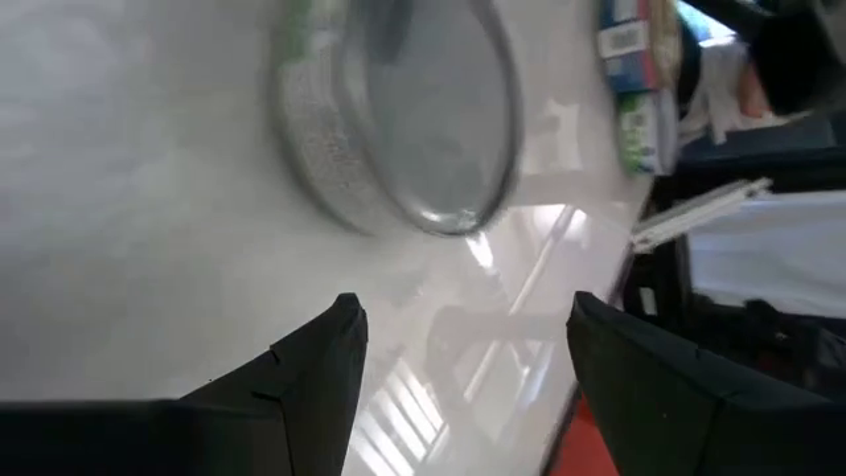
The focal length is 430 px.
**What is the two-direction offset between the gripper axis and the tin near (398, 120), in inches? Answer in a sentence.**
The gripper is lined up with the tin near (398, 120) once it moves 0.7 inches left and 1.9 inches up.

**Camera-to-tin near (398, 120) range, in inches? Answer in a sentence.**
The camera sees the tin near (398, 120) at a depth of 4.2 inches.

